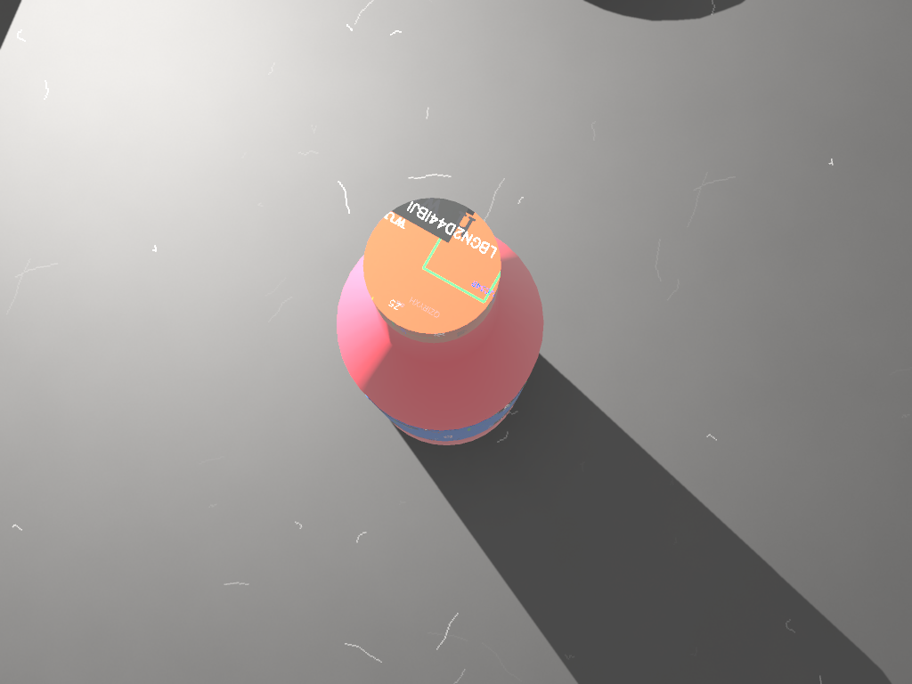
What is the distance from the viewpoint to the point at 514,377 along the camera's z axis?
360 mm

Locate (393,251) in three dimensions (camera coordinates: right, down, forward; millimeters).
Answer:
(-14, -20, 278)

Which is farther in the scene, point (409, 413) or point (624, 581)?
point (624, 581)

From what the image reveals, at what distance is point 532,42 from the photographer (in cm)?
52.3

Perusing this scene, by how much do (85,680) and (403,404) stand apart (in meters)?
0.219

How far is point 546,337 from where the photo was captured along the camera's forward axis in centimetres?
50.9

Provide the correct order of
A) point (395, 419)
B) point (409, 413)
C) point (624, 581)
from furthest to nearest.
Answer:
point (624, 581), point (395, 419), point (409, 413)

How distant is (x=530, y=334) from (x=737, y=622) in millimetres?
197

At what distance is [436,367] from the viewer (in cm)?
33.1

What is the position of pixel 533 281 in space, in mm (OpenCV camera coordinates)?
(22, -17, 370)

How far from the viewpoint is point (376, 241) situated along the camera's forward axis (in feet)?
0.914

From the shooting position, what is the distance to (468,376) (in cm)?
34.0

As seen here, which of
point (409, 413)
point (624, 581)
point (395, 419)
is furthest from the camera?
point (624, 581)

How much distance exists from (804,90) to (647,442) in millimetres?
157

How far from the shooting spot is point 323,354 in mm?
508

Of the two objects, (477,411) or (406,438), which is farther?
(406,438)

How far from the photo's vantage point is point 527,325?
0.356m

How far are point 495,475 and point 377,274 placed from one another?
23.6 centimetres

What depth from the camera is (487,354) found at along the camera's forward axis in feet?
1.105

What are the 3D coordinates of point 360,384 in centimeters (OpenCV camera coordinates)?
(-2.7, 1.2, 36.6)

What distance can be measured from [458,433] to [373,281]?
0.144 meters

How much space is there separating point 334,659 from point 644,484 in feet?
0.453
